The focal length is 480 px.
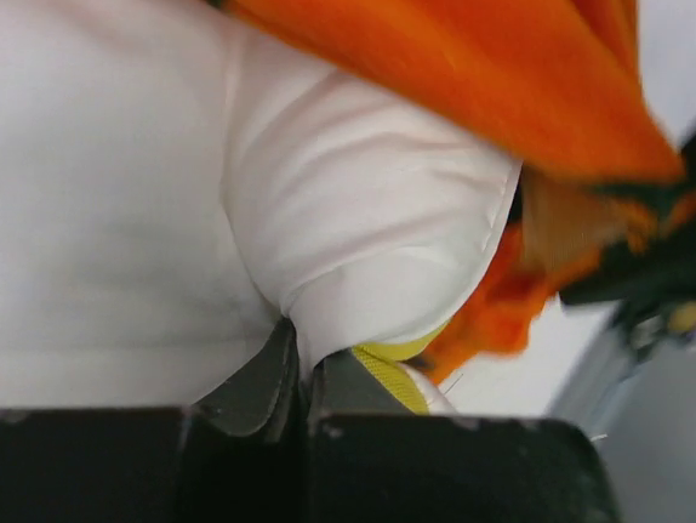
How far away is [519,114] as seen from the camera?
128mm

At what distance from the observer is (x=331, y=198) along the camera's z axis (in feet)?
0.422

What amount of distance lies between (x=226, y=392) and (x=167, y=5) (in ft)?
0.367

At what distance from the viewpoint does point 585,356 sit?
0.428 m

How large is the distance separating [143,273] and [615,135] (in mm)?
140

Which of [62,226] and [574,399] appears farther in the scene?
[574,399]

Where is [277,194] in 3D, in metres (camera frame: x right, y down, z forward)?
(-0.020, -0.019, 0.135)

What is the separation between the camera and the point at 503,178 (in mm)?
150

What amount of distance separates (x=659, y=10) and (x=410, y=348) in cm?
44.3

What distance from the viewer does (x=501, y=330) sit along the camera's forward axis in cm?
18.5

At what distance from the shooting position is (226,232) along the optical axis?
0.155 meters

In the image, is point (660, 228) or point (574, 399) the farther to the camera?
point (574, 399)

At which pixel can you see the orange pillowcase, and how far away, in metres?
(458,56), 0.123 metres

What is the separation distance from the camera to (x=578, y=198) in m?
0.153

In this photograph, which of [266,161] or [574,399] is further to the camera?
[574,399]

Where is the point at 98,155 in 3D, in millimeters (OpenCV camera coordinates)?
(-68, -29, 128)

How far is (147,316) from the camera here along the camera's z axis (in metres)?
0.144

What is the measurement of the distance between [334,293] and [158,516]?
0.307 ft
